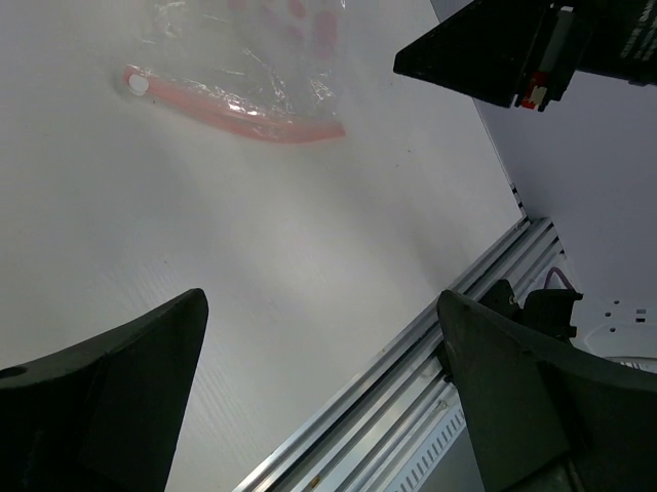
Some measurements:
**how far away is the spot at pixel (601, 342) from the camera in this shot**
42.9 centimetres

**Find the distance between the spot at pixel (617, 25) and the camera.**
19.6 centimetres

**Say the depth of the spot at pixel (473, 26).**
22.5 centimetres

**How much farther from the camera is the spot at pixel (372, 411) than the spot at pixel (508, 100)?**
23.3 centimetres

**For this image, determine the depth of the spot at pixel (551, 39).**
20.6 centimetres

**Distance of the spot at pixel (473, 26) relative to the spot at pixel (372, 411)?**
40.0 centimetres

**Depth reading at the spot at pixel (549, 271)?**
73.0 centimetres

